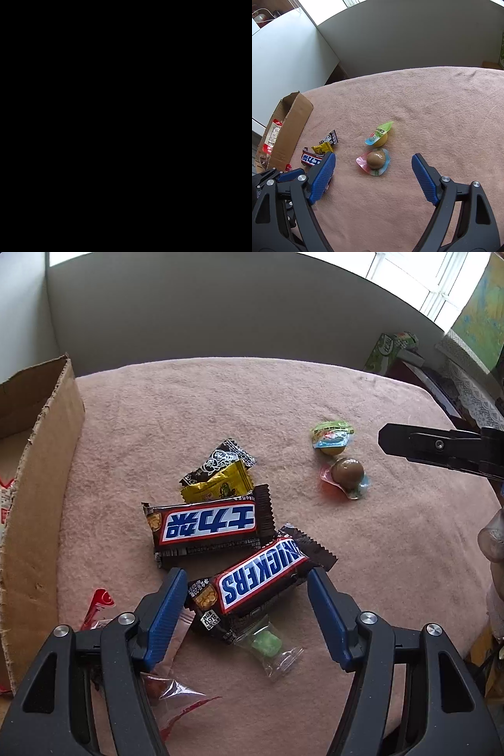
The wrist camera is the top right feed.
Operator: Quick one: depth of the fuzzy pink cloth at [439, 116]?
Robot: Close to 16.4 cm.
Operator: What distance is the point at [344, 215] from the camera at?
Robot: I'd say 13.7 cm.
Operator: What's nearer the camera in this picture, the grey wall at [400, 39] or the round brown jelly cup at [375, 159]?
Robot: Should be the round brown jelly cup.
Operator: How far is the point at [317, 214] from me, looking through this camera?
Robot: Maybe 14.6 cm.
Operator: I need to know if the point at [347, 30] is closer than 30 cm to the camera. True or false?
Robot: False
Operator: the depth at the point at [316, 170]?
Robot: The camera is 7.8 cm from the point at [316, 170].
